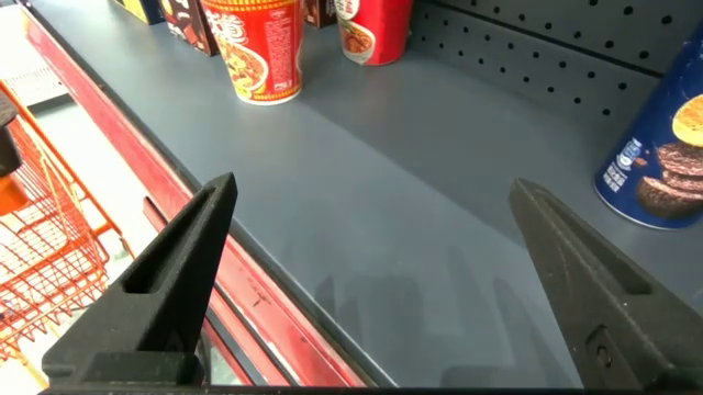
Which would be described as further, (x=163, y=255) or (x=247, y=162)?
(x=247, y=162)

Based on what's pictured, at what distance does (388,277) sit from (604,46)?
0.900ft

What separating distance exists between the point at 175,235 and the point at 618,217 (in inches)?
11.40

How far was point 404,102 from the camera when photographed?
1.139 feet

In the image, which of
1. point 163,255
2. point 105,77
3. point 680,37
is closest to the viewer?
point 163,255

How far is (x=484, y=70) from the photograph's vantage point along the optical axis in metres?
0.384

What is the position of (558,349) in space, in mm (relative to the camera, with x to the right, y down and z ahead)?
(115, 85, 197)

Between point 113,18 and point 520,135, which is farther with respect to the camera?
point 113,18

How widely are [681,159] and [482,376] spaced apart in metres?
0.180

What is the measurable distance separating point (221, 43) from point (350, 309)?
258 mm

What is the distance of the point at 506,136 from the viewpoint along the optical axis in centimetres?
31.2

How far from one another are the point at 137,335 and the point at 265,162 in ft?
0.764

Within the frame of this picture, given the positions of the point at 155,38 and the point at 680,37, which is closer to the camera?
the point at 680,37

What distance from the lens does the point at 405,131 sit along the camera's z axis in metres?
0.312

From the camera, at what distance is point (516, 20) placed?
0.345 metres

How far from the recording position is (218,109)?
34.4cm

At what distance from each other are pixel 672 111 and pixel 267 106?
11.93 inches

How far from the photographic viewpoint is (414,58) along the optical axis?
41.3 cm

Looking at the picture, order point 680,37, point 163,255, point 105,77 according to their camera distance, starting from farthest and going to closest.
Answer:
point 105,77, point 680,37, point 163,255

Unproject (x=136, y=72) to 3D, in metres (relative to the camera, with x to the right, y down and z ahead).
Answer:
(-0.233, -0.135, 0.388)

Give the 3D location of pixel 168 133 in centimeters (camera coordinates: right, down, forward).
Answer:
(-16.4, -5.7, 32.2)

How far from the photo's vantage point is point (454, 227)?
9.75 inches

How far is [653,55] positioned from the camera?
11.21 inches
